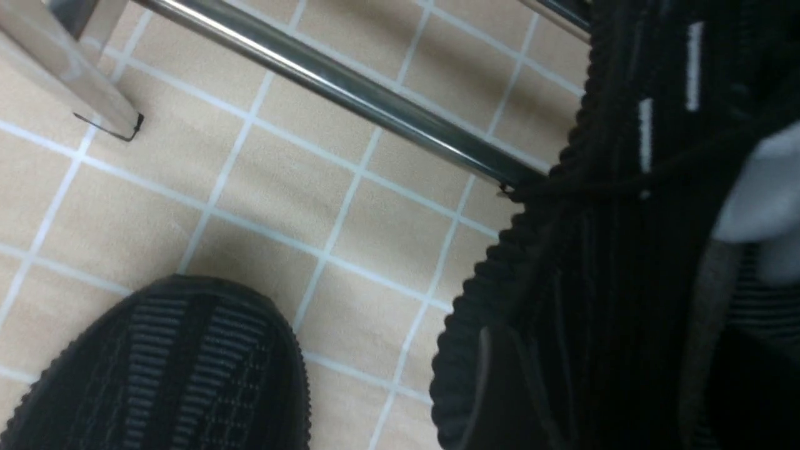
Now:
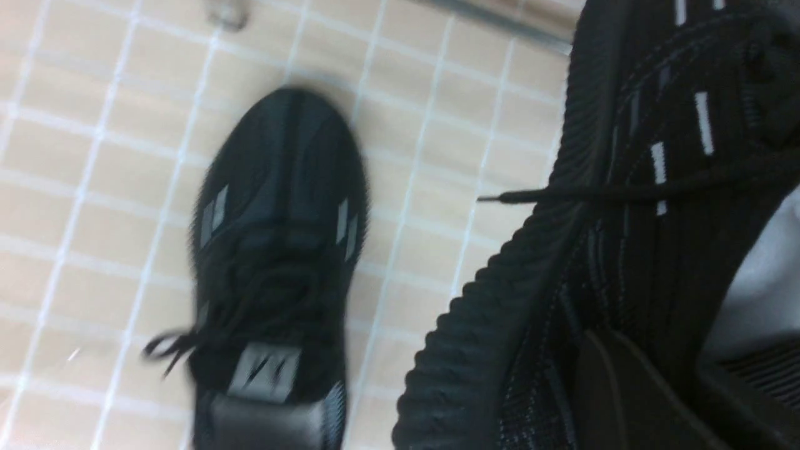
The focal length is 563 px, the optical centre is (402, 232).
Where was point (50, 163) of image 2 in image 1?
out of view
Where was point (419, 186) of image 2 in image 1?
[398, 411]
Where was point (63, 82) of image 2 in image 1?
out of view
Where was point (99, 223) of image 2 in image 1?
out of view
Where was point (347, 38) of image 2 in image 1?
[315, 166]
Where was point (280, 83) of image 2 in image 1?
[191, 233]
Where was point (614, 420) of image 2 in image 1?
on the gripper
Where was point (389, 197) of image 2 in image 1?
[348, 428]
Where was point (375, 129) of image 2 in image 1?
[341, 316]
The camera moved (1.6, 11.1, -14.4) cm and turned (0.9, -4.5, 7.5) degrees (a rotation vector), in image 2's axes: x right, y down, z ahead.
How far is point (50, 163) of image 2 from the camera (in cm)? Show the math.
In image 1: out of view, so can't triangulate
Estimated depth ~ 33.8 cm
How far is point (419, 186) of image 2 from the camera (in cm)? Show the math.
In image 1: (398, 411)
Lens distortion: small
With the camera's turn undone = (398, 411) rotated by (-0.9, 4.5, -7.5) degrees = (466, 418)
Parallax in y = 418 - 186 = 232 px
Pixels from centre = 418 - 232 = 186 px
Depth = (focal length * move down - pixels from centre * move ahead) / parallax = (563 * 11.1 - 186 * (-14.4)) / 232 = (6249.3 - (-2678.4)) / 232 = 8927.7 / 232 = 38.5 cm
